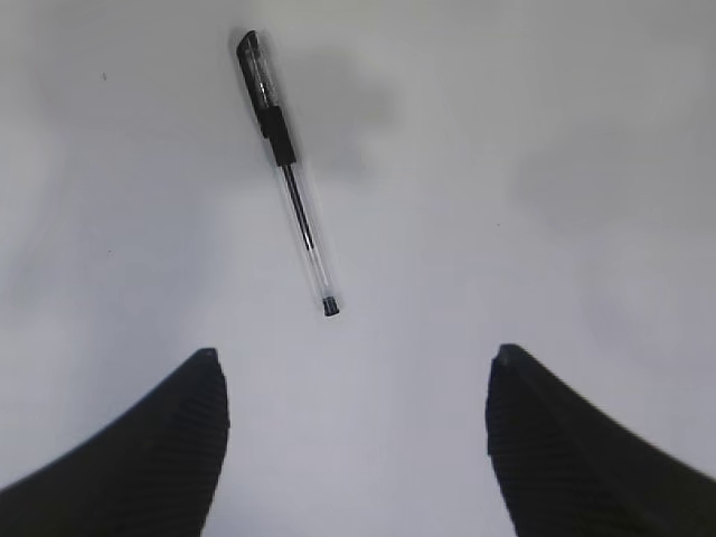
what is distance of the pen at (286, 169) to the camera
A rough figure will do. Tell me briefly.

The pen at (286, 169) sits about 29 centimeters away.

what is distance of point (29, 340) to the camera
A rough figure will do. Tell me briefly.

Point (29, 340) sits about 27 centimeters away.

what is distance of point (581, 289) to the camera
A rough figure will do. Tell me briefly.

Point (581, 289) sits about 32 centimeters away.

